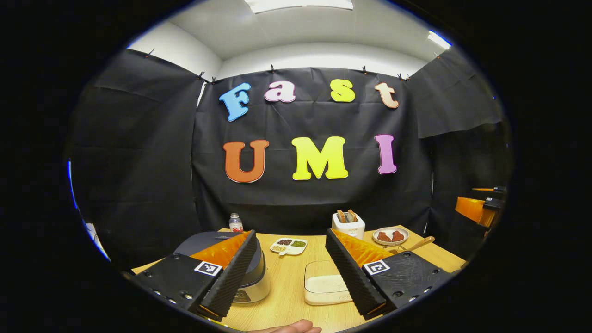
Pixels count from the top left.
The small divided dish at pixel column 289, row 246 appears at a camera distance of 59cm.
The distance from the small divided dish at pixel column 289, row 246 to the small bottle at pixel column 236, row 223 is 27cm.
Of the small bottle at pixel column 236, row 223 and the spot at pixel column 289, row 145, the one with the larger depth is the spot at pixel column 289, row 145.
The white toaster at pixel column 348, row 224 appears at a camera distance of 52cm.
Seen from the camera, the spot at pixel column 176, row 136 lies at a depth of 70cm.
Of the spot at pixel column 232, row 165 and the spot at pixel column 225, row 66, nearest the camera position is the spot at pixel column 232, row 165.
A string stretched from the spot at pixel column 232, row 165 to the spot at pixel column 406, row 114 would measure 131cm.
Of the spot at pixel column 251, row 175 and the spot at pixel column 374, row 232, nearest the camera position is the spot at pixel column 374, row 232.
